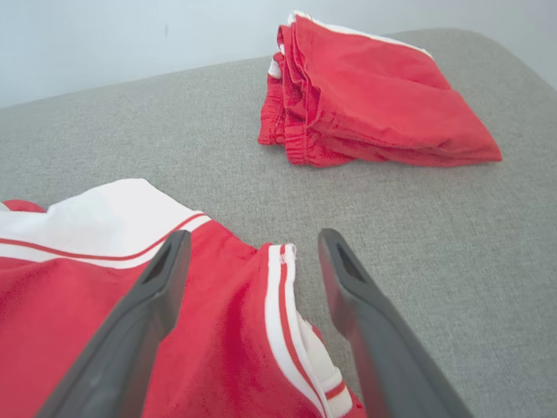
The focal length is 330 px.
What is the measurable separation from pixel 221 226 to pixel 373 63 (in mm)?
189

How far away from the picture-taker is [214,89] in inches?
13.58

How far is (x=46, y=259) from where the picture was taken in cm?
18.2

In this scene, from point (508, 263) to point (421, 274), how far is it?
53 millimetres

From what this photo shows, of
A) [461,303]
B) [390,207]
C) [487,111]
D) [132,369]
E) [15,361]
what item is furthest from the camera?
[487,111]

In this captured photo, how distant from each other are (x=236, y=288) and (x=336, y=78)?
6.52 inches

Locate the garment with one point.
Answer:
[40,312]

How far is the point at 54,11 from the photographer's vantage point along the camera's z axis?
45.5 centimetres

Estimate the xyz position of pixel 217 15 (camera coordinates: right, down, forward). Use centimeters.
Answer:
(-9.3, -29.3, 48.3)

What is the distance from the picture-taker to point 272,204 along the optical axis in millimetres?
235

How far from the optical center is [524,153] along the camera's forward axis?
10.00 inches

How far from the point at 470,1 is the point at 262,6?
0.318m

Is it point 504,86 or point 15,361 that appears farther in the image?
point 504,86

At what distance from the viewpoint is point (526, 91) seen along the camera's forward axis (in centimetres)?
31.0

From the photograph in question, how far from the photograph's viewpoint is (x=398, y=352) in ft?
0.225

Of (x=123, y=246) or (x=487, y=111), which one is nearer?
(x=123, y=246)

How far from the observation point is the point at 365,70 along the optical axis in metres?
0.267

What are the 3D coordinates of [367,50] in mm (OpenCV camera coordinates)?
(76, -136, 279)
